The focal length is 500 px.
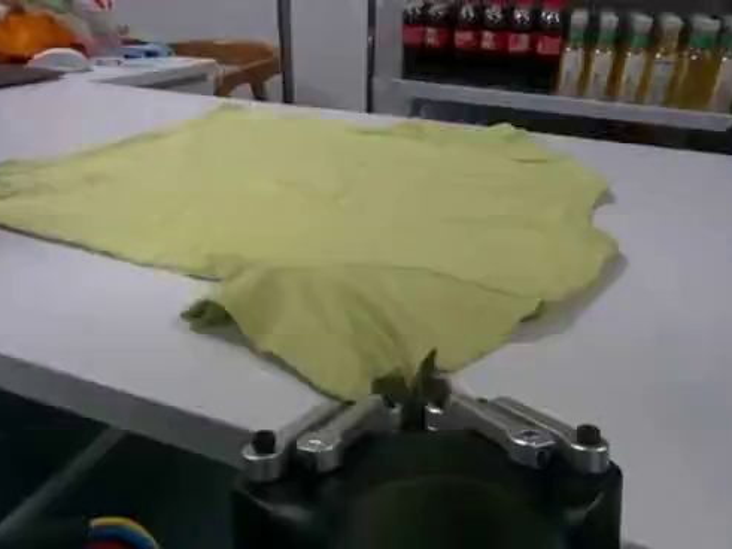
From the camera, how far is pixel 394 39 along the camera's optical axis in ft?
4.926

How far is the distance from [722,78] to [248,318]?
1.353 m

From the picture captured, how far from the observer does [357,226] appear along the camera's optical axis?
388 mm

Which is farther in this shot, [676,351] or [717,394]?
[676,351]

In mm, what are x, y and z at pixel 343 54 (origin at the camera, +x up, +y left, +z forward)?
(890, 87, 2023)

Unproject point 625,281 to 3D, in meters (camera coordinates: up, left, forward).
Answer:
(-0.004, -0.174, 0.319)

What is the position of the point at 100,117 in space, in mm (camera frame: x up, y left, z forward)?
(213, 360, 696)

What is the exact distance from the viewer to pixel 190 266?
329mm

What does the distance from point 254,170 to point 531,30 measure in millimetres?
1056

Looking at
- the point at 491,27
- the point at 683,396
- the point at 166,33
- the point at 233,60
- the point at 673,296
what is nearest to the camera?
the point at 683,396

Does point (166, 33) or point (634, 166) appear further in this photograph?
point (166, 33)

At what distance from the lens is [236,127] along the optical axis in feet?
2.127

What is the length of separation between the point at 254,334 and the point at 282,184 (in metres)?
0.240

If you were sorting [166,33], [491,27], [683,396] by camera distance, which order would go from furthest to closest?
[166,33] > [491,27] > [683,396]

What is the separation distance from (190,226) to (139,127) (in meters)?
0.346

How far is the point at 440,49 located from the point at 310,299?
4.144ft

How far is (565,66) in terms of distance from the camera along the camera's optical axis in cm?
124.6

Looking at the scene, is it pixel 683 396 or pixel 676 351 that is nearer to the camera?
pixel 683 396

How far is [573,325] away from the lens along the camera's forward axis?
27.4 cm

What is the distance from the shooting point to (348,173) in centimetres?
49.8

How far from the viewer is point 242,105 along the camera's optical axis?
773mm

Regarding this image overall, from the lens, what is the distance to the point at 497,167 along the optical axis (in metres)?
0.512

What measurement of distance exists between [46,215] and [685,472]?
0.446 metres
